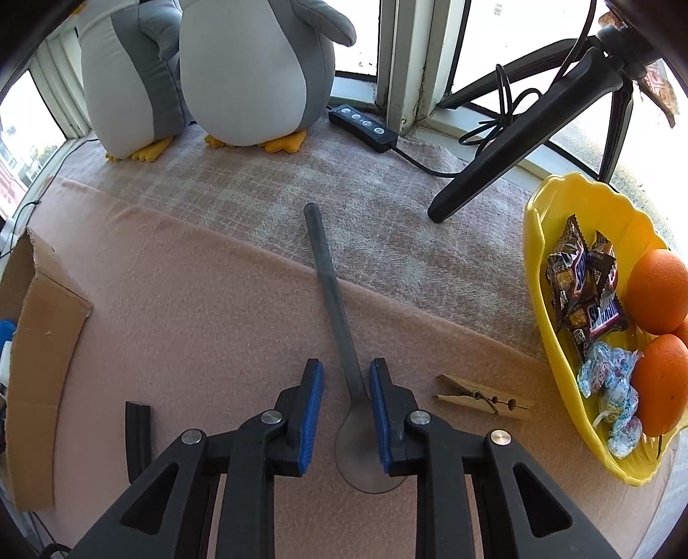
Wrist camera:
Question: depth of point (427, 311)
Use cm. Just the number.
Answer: 13.9

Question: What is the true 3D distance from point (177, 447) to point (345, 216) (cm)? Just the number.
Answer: 15.2

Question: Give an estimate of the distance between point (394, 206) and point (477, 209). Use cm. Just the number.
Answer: 6.3

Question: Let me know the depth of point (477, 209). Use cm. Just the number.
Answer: 16.9

